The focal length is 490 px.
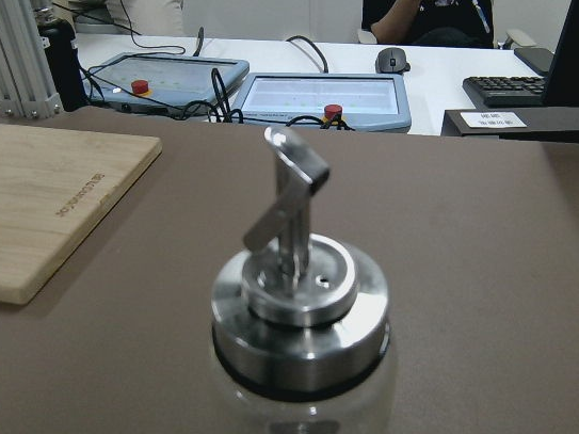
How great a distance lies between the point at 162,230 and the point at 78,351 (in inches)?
5.09

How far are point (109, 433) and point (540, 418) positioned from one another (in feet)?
0.799

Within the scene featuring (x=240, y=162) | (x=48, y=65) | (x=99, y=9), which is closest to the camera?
(x=240, y=162)

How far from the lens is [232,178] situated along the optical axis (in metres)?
0.494

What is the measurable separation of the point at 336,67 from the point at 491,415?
87.8 cm

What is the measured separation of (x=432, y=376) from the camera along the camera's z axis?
0.303 meters

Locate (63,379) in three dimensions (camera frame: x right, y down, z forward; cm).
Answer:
(-13.8, 9.9, 30.8)

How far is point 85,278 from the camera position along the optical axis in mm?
381

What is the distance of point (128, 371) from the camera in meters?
0.311

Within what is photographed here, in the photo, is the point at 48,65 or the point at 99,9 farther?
the point at 99,9

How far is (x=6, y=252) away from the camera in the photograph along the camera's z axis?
38.3 centimetres

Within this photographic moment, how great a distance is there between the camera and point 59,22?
66.2cm

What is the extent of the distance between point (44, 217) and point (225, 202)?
0.151 m

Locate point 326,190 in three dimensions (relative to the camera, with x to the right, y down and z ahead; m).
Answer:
(0.036, -0.026, 0.472)

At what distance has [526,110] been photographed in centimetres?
69.8

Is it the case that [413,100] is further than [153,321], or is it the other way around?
[413,100]

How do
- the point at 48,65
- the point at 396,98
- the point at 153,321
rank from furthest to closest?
the point at 396,98 → the point at 48,65 → the point at 153,321

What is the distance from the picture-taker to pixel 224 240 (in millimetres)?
414

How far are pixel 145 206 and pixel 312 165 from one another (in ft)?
1.050

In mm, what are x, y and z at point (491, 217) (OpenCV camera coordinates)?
(180, 0, 434)

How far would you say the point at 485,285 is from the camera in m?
0.366

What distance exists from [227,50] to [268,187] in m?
0.760

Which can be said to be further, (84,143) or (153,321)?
(84,143)
